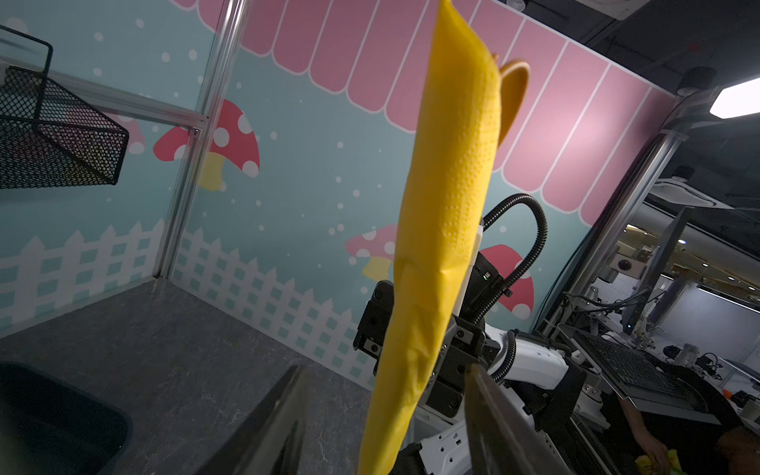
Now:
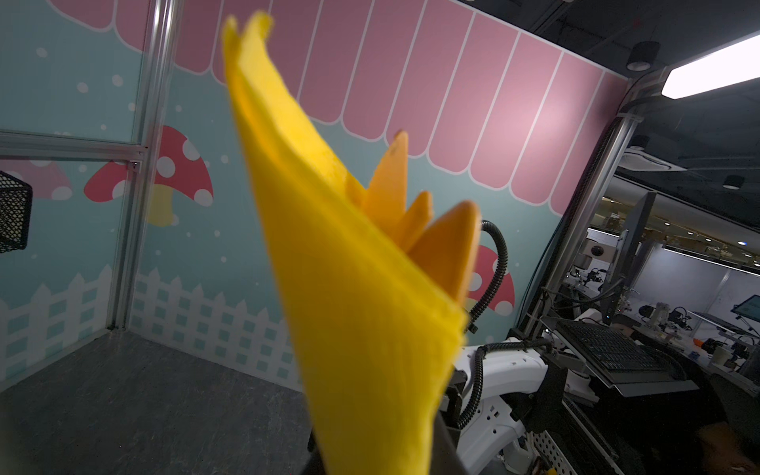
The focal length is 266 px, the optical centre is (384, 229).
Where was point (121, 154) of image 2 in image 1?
[187, 120]
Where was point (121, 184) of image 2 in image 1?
[182, 147]
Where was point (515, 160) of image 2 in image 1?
[550, 165]
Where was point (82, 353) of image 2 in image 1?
[134, 293]
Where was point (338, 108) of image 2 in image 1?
[383, 98]
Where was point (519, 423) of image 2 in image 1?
[531, 417]
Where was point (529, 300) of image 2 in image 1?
[548, 305]
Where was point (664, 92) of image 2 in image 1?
[712, 110]
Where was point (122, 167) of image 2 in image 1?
[185, 133]
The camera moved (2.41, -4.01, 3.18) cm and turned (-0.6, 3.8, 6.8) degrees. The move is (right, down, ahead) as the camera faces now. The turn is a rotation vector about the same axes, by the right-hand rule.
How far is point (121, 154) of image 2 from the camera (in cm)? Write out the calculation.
In image 1: (187, 120)
Lens distortion: small
Corrected for the turn = (187, 120) rotated by (0.6, -3.8, -6.8) degrees = (145, 137)
Disparity in x = 145 - 121 = 24 px
Pixels from centre = 145 - 384 = -239 px
Depth = (focal length × move right - pixels from centre × move ahead) / disparity = (266 × 2.41 - (-239) × 3.18) / 24 = (641.06 - (-760.02)) / 24 = 1401.08 / 24 = 58.4 cm
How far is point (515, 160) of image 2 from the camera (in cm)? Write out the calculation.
In image 1: (550, 165)
Lens distortion: small
Corrected for the turn = (550, 165) rotated by (0.6, -3.8, -6.8) degrees = (518, 147)
Disparity in y = 147 - 160 = -13 px
Pixels from centre = 147 - 229 = -82 px
Depth = (focal length × move down - pixels from centre × move ahead) / disparity = (266 × (-4.01) - (-82) × 3.18) / (-13) = (-1066.66 - (-260.76)) / (-13) = -805.9 / (-13) = 62.0 cm
